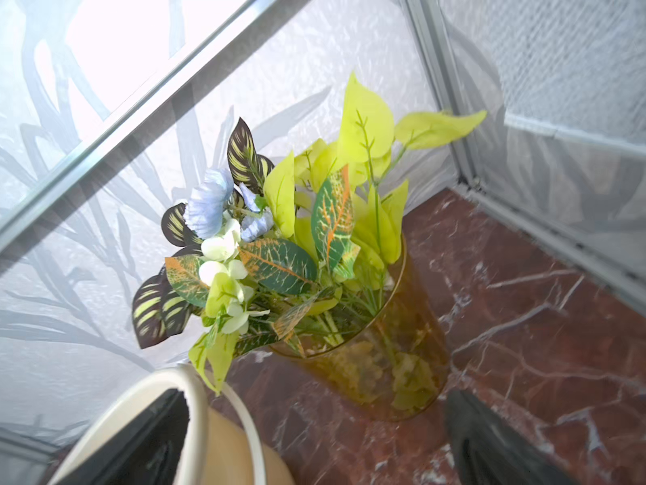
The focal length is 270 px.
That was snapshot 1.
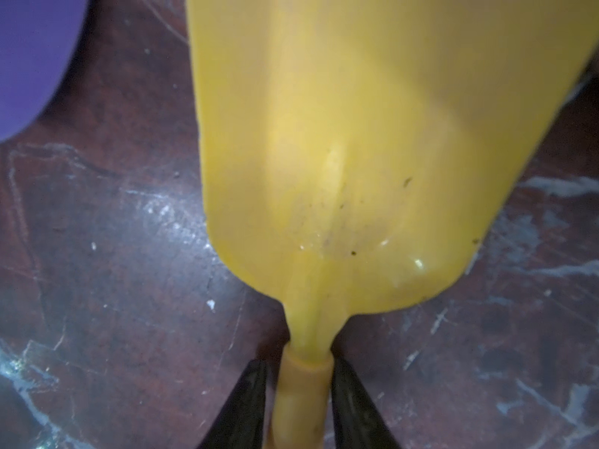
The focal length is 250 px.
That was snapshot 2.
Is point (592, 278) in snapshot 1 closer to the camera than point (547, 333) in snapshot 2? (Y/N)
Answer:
N.
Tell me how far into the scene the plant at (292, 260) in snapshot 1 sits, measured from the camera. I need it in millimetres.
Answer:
~230 millimetres.
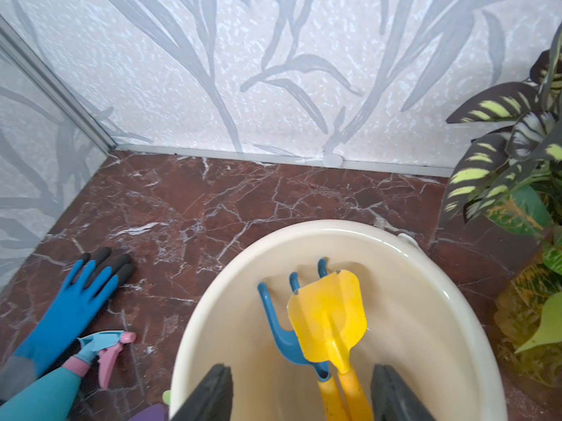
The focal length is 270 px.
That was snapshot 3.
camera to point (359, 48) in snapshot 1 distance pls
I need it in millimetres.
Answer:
~420 millimetres.
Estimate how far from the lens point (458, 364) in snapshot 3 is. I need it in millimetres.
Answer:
~184 millimetres.
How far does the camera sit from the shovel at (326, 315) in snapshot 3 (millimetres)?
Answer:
~256 millimetres.
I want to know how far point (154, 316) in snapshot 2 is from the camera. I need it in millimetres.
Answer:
~94 millimetres.
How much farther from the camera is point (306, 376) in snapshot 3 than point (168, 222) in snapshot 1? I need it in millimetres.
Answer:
46 millimetres.
